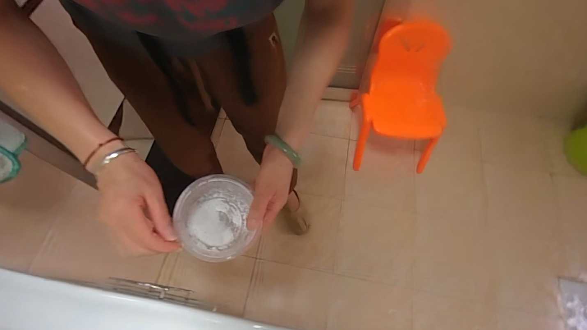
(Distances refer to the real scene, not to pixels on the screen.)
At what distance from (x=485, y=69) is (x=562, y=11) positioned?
28.5 centimetres

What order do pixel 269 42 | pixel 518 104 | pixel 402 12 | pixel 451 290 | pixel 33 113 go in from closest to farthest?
pixel 33 113 → pixel 269 42 → pixel 402 12 → pixel 451 290 → pixel 518 104

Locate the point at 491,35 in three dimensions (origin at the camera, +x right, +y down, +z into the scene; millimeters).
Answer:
(795, -523, 1174)

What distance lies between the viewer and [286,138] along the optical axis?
413 mm

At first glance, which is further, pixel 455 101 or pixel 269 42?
pixel 455 101

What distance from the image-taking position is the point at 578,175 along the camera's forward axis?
1231 millimetres

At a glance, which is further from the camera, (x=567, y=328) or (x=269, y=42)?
(x=567, y=328)

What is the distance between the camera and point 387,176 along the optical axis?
1.30m

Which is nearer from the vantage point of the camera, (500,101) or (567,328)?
(567,328)

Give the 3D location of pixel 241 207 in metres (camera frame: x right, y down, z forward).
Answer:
(-0.081, 0.066, 0.460)

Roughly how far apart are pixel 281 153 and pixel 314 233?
2.706 feet

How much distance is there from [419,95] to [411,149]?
305mm

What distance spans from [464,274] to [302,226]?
0.65 meters

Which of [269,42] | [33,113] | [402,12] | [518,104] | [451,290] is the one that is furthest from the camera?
[518,104]

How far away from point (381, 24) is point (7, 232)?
113.8cm

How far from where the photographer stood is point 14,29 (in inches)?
12.33

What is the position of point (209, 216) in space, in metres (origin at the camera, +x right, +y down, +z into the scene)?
(-0.129, 0.080, 0.448)

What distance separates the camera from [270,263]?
110.0cm

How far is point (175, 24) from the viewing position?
356 millimetres

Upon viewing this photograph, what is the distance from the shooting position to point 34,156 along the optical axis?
55.5 centimetres

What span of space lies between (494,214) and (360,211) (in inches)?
22.49

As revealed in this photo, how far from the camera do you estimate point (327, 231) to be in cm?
117.9

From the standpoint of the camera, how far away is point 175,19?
341 mm
